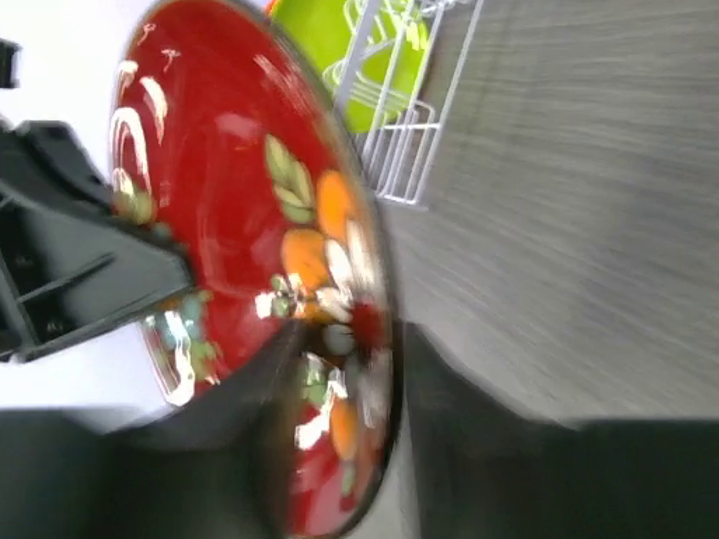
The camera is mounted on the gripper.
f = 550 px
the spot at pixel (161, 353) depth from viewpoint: 22.1cm
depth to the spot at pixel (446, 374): 10.2cm
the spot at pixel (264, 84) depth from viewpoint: 14.0cm
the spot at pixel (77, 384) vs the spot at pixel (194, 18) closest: the spot at pixel (194, 18)
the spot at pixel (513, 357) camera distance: 32.2cm
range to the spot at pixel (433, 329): 40.5cm
